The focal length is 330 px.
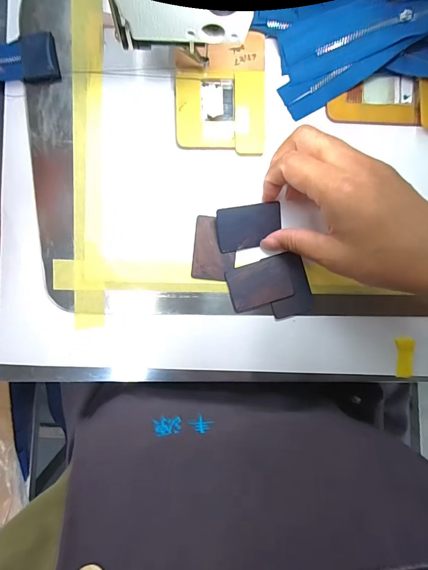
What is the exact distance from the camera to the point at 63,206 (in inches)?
10.32

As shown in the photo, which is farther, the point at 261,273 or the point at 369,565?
the point at 261,273

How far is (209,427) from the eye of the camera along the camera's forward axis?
211 millimetres

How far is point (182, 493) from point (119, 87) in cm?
29.1

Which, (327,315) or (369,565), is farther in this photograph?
(327,315)

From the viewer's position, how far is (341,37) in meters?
0.26

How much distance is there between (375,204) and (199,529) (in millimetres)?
199

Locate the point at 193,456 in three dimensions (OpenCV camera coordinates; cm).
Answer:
(-1.2, 9.9, 18.9)

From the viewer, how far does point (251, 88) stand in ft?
0.87

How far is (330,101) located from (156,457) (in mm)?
294

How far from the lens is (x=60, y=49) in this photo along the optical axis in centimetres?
26.0

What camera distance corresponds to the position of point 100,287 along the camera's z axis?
26.5cm

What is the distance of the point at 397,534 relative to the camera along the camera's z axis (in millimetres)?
159

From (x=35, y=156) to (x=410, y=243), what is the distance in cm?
27.7

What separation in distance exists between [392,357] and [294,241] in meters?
0.14

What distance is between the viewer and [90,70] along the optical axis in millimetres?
263

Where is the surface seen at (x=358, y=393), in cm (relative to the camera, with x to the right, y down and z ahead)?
(15.4, 11.7, 35.3)

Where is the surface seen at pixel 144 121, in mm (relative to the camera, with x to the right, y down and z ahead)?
(-57, -132, 266)

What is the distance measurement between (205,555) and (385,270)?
0.595 ft

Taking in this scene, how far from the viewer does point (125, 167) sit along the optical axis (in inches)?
10.43

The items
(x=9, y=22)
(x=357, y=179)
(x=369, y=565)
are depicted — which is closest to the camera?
(x=369, y=565)

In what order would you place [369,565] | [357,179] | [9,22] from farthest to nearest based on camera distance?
[9,22] > [357,179] > [369,565]

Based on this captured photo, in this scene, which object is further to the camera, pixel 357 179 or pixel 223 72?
pixel 223 72
